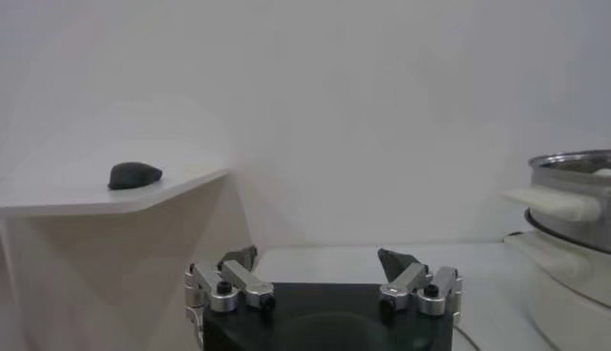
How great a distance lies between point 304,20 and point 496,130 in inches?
18.44

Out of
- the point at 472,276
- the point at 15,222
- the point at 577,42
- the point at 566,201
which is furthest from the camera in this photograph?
the point at 15,222

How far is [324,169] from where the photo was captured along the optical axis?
71.5 cm

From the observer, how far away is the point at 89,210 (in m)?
0.417

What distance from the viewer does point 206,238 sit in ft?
2.563

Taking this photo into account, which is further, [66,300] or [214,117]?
[66,300]

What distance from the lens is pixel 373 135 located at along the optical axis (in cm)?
68.9

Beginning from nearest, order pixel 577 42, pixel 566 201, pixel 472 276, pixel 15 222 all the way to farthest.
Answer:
pixel 566 201 → pixel 472 276 → pixel 577 42 → pixel 15 222

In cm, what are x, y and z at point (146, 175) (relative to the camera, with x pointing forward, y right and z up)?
(54.1, -27.8, 0.3)

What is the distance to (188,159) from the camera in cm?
73.9

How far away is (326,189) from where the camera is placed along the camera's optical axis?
28.50 inches

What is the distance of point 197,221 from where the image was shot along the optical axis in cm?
77.3

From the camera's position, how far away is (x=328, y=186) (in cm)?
72.2

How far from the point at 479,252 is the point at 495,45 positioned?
0.426m

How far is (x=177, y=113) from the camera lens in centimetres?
71.9

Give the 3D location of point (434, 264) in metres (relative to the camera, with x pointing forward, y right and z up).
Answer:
(0.621, 0.254, -0.175)

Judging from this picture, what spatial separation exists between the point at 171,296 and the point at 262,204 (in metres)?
0.365

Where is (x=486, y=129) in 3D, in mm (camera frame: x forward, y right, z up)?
(664, 382, 101)

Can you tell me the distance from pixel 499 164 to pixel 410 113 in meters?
0.226

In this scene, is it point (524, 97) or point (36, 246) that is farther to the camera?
point (36, 246)

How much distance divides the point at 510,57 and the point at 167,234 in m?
0.871

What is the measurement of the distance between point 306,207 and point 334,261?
14.2cm
